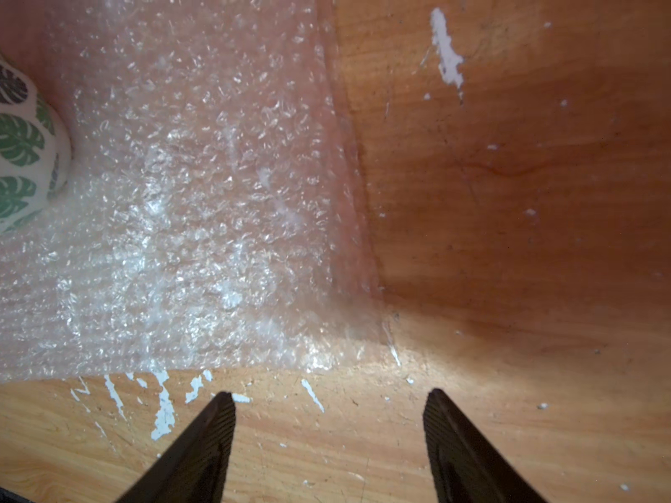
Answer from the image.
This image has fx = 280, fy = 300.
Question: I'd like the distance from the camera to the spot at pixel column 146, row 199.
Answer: Approx. 15.2 cm

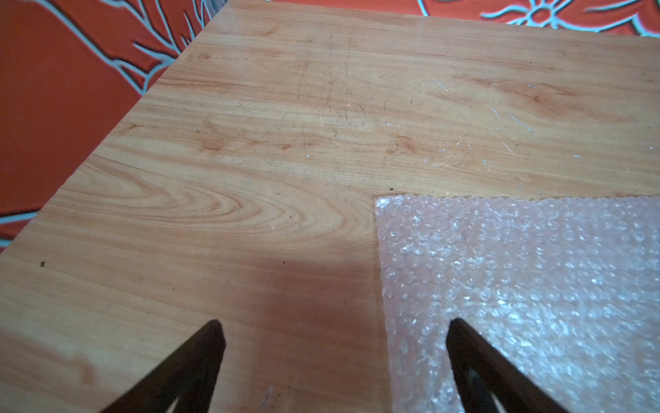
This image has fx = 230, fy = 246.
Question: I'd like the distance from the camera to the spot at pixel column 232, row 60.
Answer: Approx. 28.7 cm

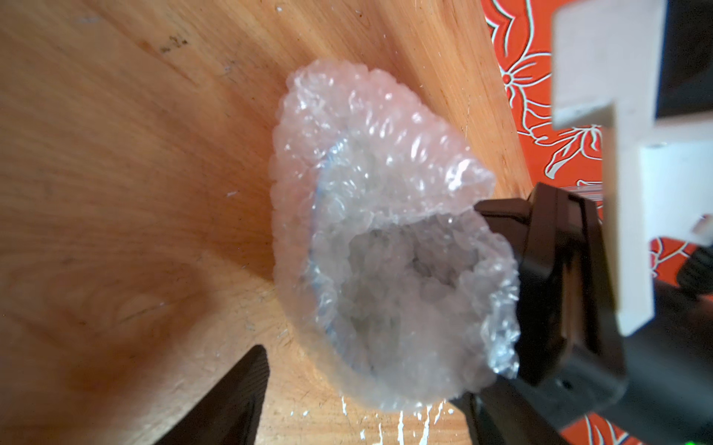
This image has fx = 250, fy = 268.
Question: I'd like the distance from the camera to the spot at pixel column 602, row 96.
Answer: Approx. 7.2 cm

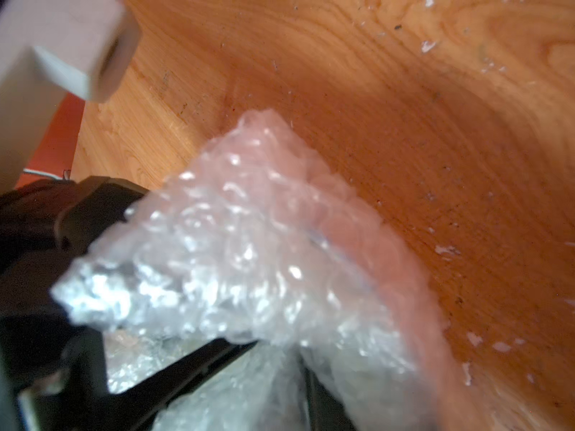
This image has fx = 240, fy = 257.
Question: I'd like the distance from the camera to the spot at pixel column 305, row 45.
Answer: Approx. 13.8 cm

